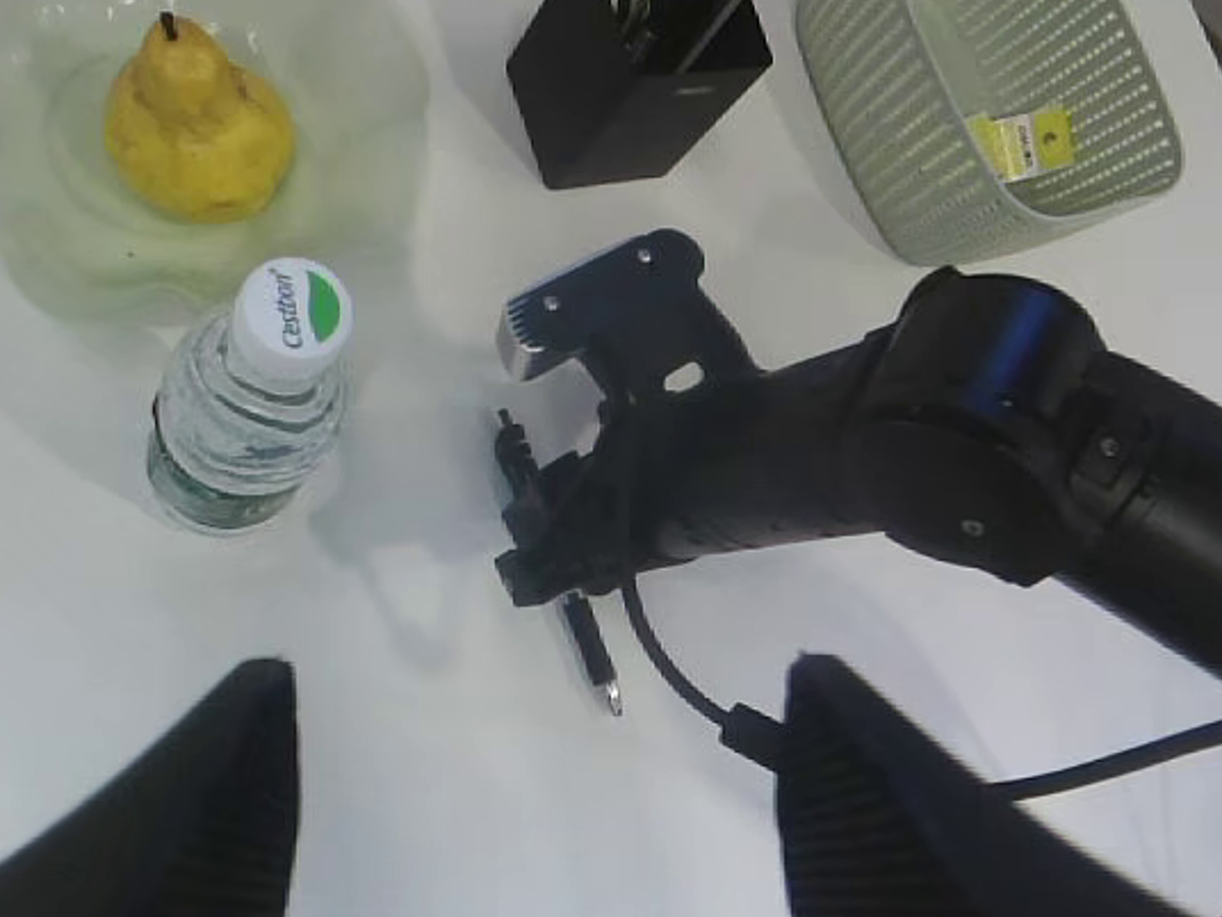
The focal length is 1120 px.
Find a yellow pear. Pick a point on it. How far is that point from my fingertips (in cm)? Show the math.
Where the fingertips would meet: at (543, 736), depth ~ 12.0 cm
Yellow pear: at (197, 126), depth ~ 43.8 cm
Ahead = object depth - fingertip depth = 43.8 - 12.0 = 31.8 cm
Right of the fingertips ~ -12.9 cm
Down from the fingertips ~ -15.4 cm
Straight-line distance = sqrt(ahead**2 + right**2 + down**2) = sqrt(31.8**2 + (-12.9)**2 + (-15.4)**2) = 37.6 cm
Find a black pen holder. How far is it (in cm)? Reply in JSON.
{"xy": [634, 80], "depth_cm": 48.2}
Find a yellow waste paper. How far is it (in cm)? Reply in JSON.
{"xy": [1033, 140], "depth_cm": 66.1}
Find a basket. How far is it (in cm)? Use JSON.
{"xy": [931, 69], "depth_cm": 56.2}
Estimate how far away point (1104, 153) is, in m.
0.65
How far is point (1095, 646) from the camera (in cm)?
61.6
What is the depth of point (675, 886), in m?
0.49
